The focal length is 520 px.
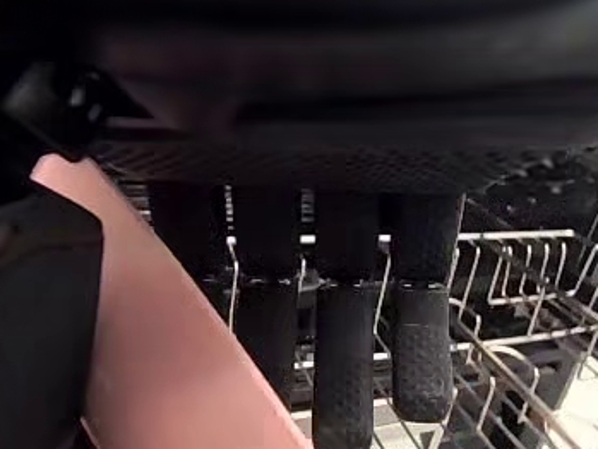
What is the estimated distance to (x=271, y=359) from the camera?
5.31 inches

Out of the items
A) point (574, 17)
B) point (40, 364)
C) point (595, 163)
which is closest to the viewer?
point (574, 17)

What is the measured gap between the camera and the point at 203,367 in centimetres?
8.3

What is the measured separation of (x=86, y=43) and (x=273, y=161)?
35 mm

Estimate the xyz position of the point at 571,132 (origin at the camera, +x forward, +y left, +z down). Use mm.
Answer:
(63, -34, -12)

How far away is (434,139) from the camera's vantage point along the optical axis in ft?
0.22

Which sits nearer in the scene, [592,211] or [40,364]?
[40,364]

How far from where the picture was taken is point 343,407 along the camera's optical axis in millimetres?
139

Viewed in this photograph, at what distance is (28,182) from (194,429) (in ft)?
0.15

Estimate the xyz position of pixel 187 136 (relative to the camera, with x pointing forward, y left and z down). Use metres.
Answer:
(0.071, 0.015, -0.012)

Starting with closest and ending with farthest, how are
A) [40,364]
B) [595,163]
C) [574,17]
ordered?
[574,17], [40,364], [595,163]

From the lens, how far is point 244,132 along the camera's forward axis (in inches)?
2.66

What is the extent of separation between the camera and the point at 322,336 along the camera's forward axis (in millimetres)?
147

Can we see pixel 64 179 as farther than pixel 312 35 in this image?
Yes

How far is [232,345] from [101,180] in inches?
1.35

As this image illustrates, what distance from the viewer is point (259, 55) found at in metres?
0.06

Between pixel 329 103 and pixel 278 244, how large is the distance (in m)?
0.08

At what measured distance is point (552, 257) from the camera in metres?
0.44

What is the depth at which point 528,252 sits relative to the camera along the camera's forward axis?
430mm

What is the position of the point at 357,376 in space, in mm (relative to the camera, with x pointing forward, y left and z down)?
(142, -16, 43)

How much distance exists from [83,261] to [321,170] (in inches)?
1.55
